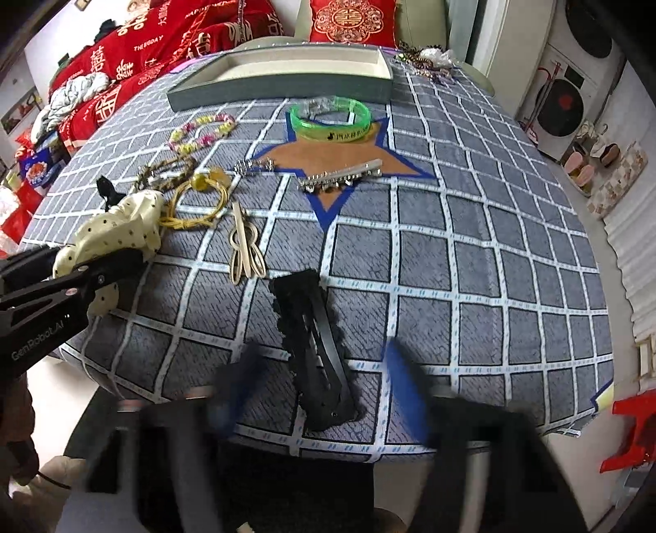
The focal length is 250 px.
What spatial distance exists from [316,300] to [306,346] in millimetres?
24

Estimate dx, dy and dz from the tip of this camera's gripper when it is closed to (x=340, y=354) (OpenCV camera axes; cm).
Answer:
(0.8, 0.1, -0.7)

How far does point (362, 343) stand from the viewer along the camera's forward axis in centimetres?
12.5

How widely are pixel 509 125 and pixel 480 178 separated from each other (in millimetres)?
222

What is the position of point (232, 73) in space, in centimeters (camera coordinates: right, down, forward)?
(-15.2, -35.6, 30.4)

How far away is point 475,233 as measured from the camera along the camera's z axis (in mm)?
154

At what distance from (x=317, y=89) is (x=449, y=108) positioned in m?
0.179

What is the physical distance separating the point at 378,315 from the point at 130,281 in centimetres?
16.3

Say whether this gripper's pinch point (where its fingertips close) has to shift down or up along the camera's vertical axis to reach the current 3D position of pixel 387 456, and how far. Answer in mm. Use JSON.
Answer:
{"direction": "down", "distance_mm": 51}

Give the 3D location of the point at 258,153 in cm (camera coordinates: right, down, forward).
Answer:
(-5.3, -10.6, 18.9)

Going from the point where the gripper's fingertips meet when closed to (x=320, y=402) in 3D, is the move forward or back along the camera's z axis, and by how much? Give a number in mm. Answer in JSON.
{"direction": "back", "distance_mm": 19}

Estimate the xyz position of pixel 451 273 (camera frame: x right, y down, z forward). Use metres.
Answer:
(0.080, -0.004, 0.141)

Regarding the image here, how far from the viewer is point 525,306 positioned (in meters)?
0.130

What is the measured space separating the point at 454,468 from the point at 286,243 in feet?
0.450

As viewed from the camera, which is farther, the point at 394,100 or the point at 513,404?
the point at 394,100

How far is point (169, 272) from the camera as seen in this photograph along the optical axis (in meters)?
0.141

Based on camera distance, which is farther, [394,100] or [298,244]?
[394,100]

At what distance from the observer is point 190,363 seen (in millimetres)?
119

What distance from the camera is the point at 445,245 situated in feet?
0.489

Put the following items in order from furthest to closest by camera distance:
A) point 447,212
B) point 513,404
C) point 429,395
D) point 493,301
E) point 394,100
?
point 394,100 > point 447,212 > point 493,301 > point 513,404 > point 429,395

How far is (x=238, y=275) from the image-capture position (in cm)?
14.0

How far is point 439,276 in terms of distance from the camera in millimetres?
140

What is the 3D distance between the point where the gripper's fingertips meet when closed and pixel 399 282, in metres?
0.057

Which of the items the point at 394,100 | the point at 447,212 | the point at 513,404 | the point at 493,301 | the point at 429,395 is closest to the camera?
the point at 429,395

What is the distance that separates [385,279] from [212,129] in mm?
227

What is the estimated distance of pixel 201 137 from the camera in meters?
0.207

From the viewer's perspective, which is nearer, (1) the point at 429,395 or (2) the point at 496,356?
(1) the point at 429,395
